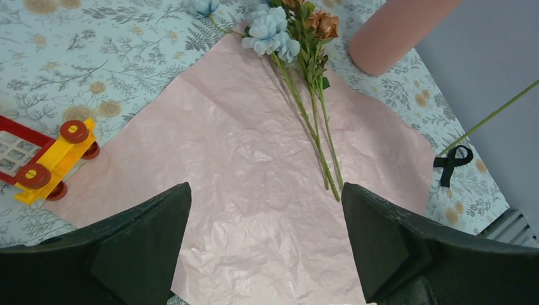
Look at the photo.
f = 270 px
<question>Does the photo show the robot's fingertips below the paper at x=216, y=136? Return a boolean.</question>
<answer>true</answer>
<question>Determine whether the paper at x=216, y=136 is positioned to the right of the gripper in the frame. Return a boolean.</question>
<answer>false</answer>
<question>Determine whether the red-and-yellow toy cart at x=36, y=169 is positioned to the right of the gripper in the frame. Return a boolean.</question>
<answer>false</answer>
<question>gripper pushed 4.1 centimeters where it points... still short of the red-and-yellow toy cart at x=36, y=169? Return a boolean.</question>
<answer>true</answer>
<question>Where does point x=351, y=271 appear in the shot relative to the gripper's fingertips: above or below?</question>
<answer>below</answer>
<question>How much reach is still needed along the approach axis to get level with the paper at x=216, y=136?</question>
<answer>231 millimeters</answer>
